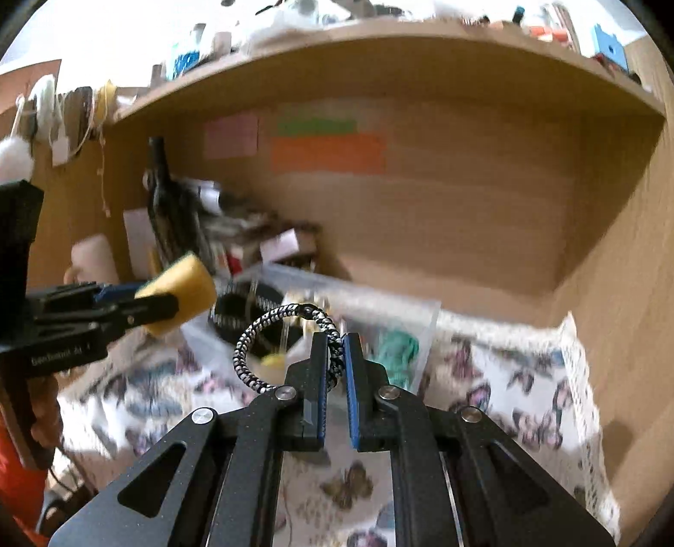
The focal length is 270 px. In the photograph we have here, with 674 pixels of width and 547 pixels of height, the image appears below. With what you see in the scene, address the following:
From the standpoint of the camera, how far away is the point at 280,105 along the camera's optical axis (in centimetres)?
38.4

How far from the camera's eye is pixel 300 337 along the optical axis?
26.4 cm

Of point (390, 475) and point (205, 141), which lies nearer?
point (390, 475)

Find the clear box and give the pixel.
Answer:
[382, 301]

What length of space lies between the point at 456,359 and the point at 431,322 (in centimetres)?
8.3

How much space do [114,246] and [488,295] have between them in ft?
2.23

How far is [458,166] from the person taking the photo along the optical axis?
333 millimetres

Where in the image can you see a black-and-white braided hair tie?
(253,357)

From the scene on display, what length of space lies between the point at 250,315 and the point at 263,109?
1.191 ft

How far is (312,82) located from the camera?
0.875ft

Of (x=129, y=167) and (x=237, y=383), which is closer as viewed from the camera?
(x=237, y=383)

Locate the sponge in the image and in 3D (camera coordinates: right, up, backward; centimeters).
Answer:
(180, 289), at (-10.5, -1.0, -15.5)

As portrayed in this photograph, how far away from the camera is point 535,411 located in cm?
19.4

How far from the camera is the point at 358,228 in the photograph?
43.4 cm

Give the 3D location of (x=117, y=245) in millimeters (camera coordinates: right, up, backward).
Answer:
(-418, 56, -376)

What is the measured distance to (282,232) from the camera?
41.5 cm

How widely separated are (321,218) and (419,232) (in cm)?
16.6

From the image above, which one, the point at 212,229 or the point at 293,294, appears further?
the point at 212,229

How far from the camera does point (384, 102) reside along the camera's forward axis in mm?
330

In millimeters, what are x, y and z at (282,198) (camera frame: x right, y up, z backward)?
(-97, 136, -460)
